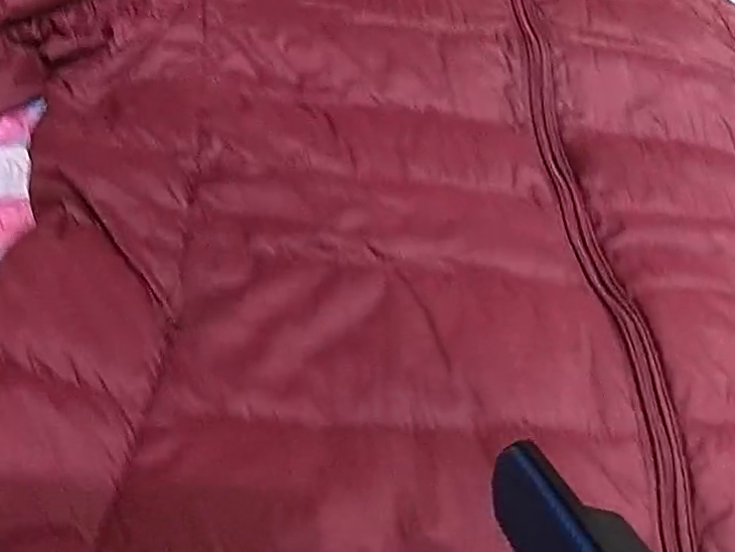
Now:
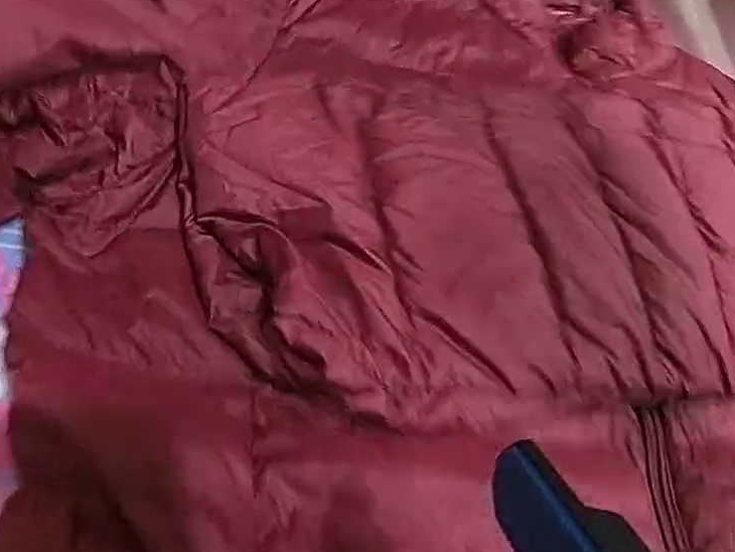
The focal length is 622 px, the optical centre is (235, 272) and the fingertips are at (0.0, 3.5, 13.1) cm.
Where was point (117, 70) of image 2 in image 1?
out of view
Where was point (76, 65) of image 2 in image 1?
out of view
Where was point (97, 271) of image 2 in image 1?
[96, 108]
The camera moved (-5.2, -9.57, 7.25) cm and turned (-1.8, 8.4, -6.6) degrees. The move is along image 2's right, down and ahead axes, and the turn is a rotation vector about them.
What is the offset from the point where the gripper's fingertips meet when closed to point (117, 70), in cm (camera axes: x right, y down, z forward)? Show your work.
Same point in image 1: out of view, so can't triangulate
Depth ~ 22.1 cm
Right of the camera ~ -4.4 cm
Down from the camera ~ -7.6 cm
From the fingertips = (right, down, depth) - fingertips = (-4.4, -7.6, 22.1) - (0.0, 3.5, 13.1) = (-4.4, -11.1, 9.0) cm
If I closed now, would that point be between the fingertips? no
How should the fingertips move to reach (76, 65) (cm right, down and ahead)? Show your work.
Same point in image 1: out of view, so can't triangulate
Depth ~ 21.4 cm
Right of the camera ~ -5.9 cm
Down from the camera ~ -7.6 cm
From the fingertips = (right, down, depth) - fingertips = (-5.9, -7.6, 21.4) - (0.0, 3.5, 13.1) = (-5.9, -11.1, 8.3) cm
If I closed now, would that point be between the fingertips? no
